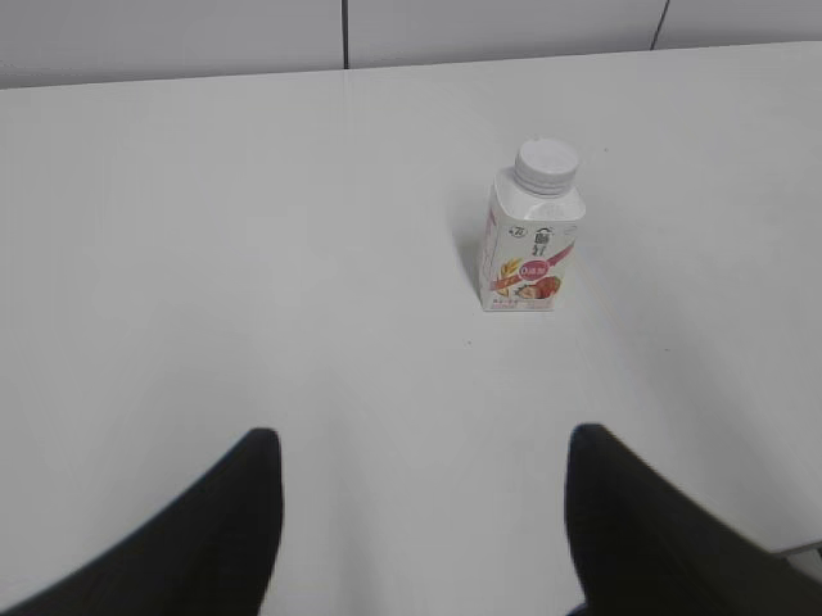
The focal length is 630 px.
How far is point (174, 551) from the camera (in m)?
0.079
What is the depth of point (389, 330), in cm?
44.5
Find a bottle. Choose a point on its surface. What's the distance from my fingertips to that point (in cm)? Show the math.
Where the fingertips would meet: pixel (425, 473), depth ≈ 12.0 cm
Bottle: pixel (529, 236), depth ≈ 39.3 cm
Forward = object depth - fingertip depth = 39.3 - 12.0 = 27.3 cm
Right of the fingertips ≈ 7.1 cm
Down from the fingertips ≈ -6.7 cm
Total distance = √(forward² + right² + down²) = √(27.3² + 7.1² + (-6.7)²) = 29.0 cm
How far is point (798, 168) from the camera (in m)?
0.598
